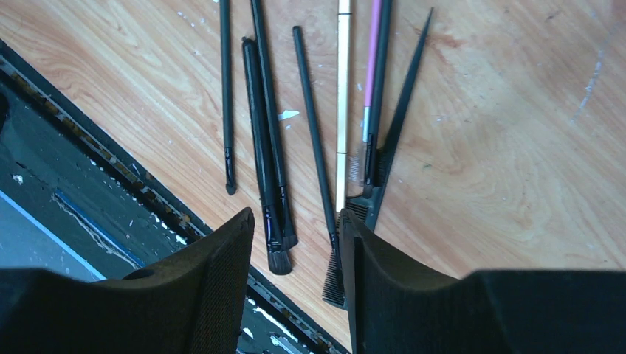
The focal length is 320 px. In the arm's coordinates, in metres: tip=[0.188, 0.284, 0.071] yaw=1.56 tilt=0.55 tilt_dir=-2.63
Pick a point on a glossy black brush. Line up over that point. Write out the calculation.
Glossy black brush: pixel (279, 262)
Spot straight below the gripper: (327, 172)
Error right in the image ≈ -0.035 m
Error up in the image ≈ -0.075 m
Image right, in the arm's axes = (cos(yaw), sin(yaw)) = (cos(1.56), sin(1.56)) = (0.011, 1.000)
Image up, in the arm's axes = (-sin(yaw), cos(yaw)) = (-1.000, 0.011)
Move = error right × image right + error up × image up = -0.035 × (0.011, 1.000) + (-0.075) × (-1.000, 0.011) = (0.075, -0.036) m
Target = tip + move = (0.188, 0.284) + (0.075, -0.036) = (0.263, 0.248) m
Distance to move = √(0.075² + (-0.036)²) = 0.083 m
Lined up before the move (within 0.02 m)? 0.083 ≥ 0.02, so no
